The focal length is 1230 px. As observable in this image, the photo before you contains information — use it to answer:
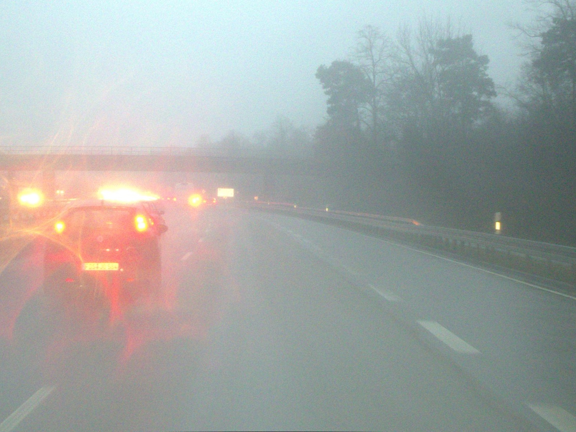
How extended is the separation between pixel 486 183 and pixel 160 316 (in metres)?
16.1

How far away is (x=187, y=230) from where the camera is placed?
16.3 metres

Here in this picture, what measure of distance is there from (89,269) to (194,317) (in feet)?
5.01

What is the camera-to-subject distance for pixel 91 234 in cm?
1636

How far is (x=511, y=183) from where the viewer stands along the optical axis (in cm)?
3059

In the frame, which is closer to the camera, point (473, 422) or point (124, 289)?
point (473, 422)

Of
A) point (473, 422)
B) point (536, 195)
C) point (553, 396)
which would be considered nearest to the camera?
point (473, 422)

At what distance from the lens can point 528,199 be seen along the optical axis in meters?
30.5

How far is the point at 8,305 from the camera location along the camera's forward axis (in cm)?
1607

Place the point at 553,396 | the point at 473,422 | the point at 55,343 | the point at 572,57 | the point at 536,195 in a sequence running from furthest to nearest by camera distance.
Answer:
1. the point at 572,57
2. the point at 536,195
3. the point at 55,343
4. the point at 553,396
5. the point at 473,422

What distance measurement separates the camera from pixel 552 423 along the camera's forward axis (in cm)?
834

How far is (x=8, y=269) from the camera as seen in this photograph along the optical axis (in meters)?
16.0

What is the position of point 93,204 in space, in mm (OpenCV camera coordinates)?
(-2604, -157, 16447)

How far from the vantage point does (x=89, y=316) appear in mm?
16199

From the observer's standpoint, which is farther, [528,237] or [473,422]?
[528,237]

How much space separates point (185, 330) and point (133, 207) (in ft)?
5.79

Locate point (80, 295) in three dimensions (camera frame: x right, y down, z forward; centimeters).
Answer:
(-273, 103, 1620)

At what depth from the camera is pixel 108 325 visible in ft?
53.3

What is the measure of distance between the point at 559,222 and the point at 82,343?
35.4 meters

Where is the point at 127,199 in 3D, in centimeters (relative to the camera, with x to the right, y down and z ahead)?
(-214, -21, 1635)

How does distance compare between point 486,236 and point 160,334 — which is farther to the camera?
point 486,236

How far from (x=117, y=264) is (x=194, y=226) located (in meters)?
1.14

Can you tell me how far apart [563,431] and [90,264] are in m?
9.19
